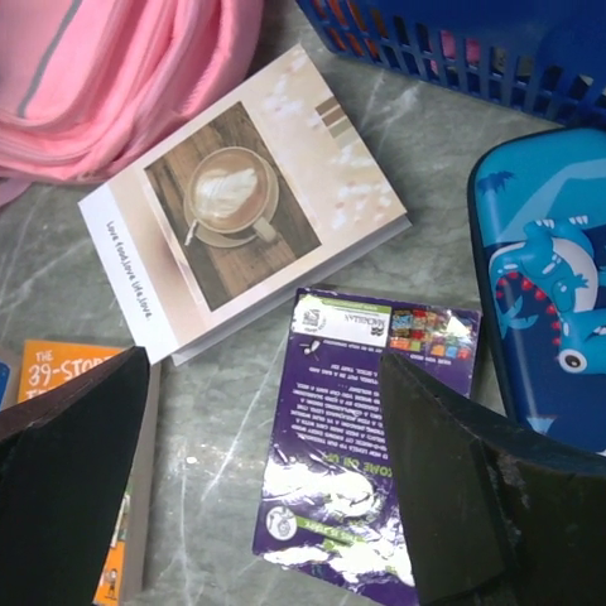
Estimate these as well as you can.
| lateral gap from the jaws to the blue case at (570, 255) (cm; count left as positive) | -17.6 |
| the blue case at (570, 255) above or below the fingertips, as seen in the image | above |
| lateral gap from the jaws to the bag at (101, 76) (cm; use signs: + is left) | 14.0 |
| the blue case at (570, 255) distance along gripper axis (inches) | 5.0 |
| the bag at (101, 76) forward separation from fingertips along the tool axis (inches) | 12.2 |
